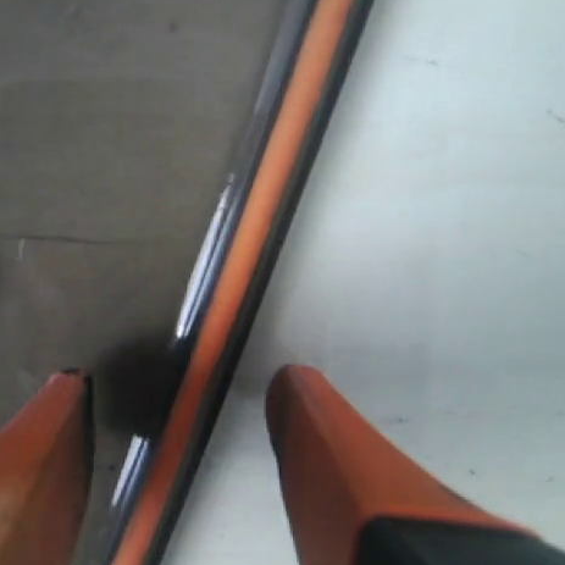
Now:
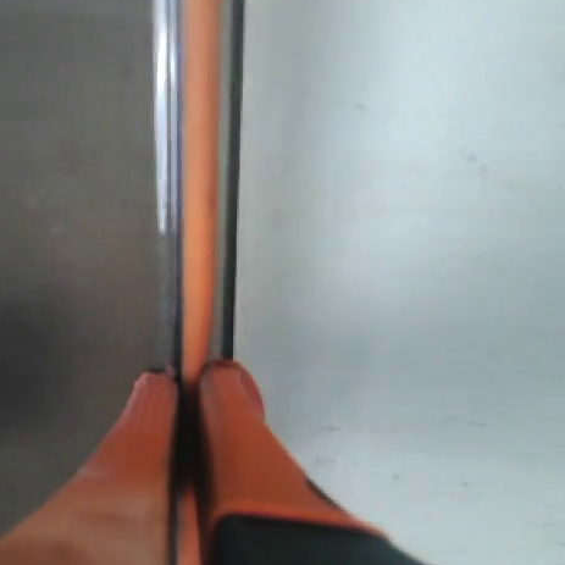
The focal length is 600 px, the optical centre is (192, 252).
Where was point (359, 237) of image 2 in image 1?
[446, 194]
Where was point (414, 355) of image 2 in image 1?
[504, 332]
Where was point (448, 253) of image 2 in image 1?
[551, 212]
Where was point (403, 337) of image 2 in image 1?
[492, 311]
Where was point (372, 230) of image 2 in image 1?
[462, 185]
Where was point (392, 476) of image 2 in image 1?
[472, 468]
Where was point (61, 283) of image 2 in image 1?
[96, 250]
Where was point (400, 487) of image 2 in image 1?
[481, 480]
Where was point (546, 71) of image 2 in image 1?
out of view
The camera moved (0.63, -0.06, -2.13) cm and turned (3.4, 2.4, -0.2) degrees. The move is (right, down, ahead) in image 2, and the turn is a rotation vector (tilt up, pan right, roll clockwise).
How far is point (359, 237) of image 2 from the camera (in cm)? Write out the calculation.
In image 1: (446, 194)
Lens distortion: small
With the camera's turn undone = (446, 194) rotated by (-3.4, -2.4, 0.2) degrees = (416, 231)
Parallax in x = 416 - 359 = 57 px
Pixels from centre = 416 - 192 = 224 px
Depth = (focal length * move right - pixels from centre * move ahead) / parallax = (600 * 0.63 - 224 * (-2.13)) / 57 = (378 - (-477.12)) / 57 = 855.12 / 57 = 15.0 cm
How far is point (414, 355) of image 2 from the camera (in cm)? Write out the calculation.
In image 1: (504, 332)
Lens distortion: small
With the camera's turn undone = (504, 332) rotated by (-3.4, -2.4, 0.2) degrees = (475, 368)
Parallax in x = 475 - 414 = 61 px
Pixels from centre = 475 - 192 = 283 px
Depth = (focal length * move right - pixels from centre * move ahead) / parallax = (600 * 0.63 - 283 * (-2.13)) / 61 = (378 - (-602.79)) / 61 = 980.79 / 61 = 16.1 cm
